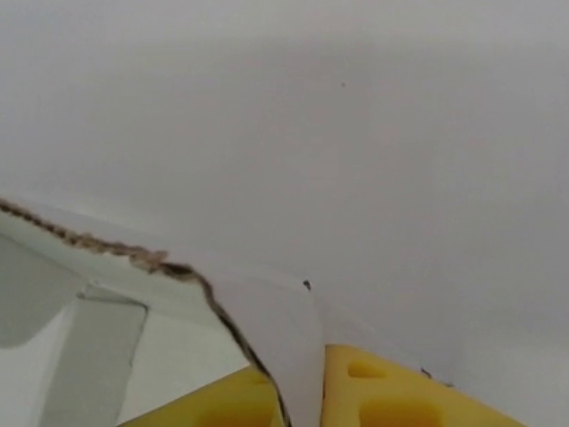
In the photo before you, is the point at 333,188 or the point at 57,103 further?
the point at 57,103

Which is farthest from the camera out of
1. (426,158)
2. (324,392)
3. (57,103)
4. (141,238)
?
(57,103)

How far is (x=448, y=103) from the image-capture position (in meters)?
0.278

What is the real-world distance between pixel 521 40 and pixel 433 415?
10.23 inches

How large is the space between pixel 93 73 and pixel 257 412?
36.5 centimetres

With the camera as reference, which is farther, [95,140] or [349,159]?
[95,140]

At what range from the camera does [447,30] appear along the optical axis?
0.976 feet

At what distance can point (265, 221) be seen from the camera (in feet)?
0.947

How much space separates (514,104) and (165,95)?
21.4 cm

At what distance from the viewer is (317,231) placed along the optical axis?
27.6 centimetres

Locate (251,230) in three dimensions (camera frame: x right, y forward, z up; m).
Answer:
(-0.017, 0.290, -0.008)

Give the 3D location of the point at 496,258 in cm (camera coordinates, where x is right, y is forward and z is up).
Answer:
(9.3, 23.8, -2.0)

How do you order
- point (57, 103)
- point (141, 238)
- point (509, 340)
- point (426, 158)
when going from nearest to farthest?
point (509, 340) → point (426, 158) → point (141, 238) → point (57, 103)

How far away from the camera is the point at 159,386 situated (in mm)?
272

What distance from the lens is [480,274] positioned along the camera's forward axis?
0.238 metres

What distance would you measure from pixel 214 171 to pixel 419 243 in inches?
4.90

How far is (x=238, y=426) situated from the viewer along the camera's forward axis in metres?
0.075

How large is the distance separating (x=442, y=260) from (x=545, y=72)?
111 millimetres

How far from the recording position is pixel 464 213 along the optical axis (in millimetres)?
251

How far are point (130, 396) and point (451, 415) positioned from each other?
23.5cm

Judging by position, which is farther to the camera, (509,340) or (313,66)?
(313,66)

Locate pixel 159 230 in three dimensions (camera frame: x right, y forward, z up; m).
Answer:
(-0.069, 0.311, -0.009)

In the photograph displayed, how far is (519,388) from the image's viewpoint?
21.5 centimetres
